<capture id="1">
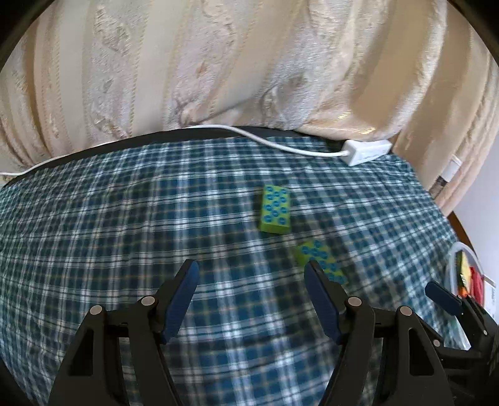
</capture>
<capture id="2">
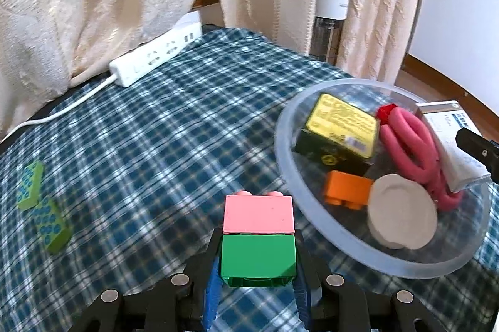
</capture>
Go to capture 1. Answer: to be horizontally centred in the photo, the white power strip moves left.
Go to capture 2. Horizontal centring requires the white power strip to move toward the right.
